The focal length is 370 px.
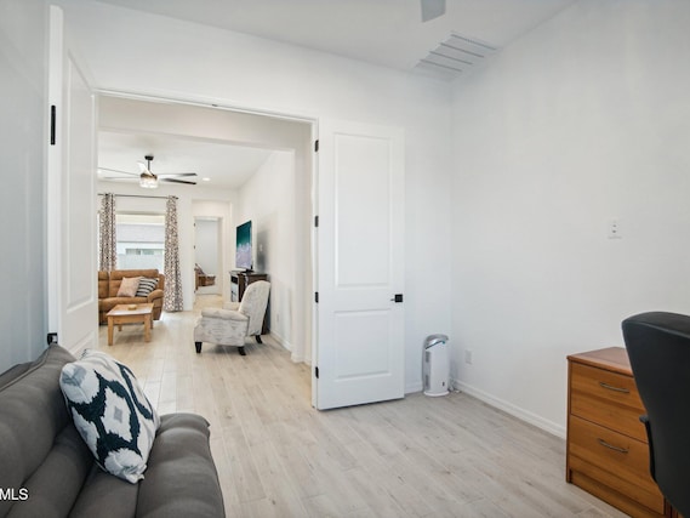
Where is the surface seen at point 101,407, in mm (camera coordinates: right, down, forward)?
(-754, 457, 1100)

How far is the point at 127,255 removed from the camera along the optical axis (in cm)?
932

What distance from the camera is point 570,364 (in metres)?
2.05

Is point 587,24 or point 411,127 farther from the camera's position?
point 411,127

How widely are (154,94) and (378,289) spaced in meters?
2.21

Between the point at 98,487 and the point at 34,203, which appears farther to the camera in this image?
the point at 34,203

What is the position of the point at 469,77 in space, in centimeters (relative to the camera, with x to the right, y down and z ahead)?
(112, -164, 337)

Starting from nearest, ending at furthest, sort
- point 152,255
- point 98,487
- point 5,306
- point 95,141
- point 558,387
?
point 98,487, point 5,306, point 95,141, point 558,387, point 152,255

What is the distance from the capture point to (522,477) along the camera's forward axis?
6.80 feet

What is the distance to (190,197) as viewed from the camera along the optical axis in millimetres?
8281

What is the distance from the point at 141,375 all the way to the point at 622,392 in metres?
3.98

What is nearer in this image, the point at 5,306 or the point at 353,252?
the point at 5,306

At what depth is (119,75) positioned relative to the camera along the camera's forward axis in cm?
236

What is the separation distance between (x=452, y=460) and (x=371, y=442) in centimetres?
52

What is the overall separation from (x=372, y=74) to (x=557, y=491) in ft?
10.5

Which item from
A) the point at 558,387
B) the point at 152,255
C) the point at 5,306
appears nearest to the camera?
the point at 5,306

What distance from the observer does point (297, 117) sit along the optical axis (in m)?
2.92

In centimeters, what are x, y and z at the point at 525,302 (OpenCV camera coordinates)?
(137, 33, 286)

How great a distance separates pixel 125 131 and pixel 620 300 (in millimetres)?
4441

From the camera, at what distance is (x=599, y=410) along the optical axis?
1.89 metres

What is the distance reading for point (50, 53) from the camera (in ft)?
4.97

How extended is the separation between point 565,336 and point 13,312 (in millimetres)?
3170

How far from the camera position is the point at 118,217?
376 inches
